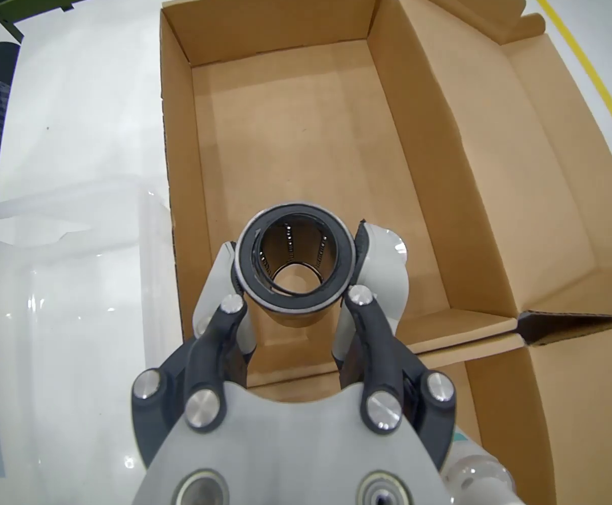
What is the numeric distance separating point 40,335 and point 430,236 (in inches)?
14.92

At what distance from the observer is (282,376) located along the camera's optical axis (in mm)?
144

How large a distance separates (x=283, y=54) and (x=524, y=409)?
387 mm

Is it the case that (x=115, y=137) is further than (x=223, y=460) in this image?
Yes

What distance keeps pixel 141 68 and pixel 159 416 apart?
359mm

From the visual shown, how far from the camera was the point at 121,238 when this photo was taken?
210 mm

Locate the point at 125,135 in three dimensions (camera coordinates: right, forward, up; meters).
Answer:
(-0.195, 0.245, 0.125)

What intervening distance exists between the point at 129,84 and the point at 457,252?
38.4 centimetres

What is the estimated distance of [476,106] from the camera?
190mm

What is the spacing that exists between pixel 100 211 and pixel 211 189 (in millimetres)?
94

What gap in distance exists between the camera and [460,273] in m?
0.194

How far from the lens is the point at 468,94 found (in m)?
0.190

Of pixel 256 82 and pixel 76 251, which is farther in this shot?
pixel 256 82

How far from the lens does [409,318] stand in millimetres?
214

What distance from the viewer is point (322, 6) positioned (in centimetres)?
21.9

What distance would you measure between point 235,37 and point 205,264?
23.6cm

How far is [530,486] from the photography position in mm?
153

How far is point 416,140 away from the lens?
0.712 feet

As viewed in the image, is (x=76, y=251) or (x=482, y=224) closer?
(x=482, y=224)

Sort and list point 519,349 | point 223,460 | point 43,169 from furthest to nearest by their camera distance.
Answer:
point 43,169 > point 519,349 > point 223,460

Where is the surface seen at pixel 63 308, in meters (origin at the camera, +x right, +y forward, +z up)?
(-0.230, 0.216, -0.053)

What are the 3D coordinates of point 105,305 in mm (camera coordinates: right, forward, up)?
(-187, 218, -50)

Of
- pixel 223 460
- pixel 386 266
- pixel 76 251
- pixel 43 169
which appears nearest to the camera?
pixel 223 460
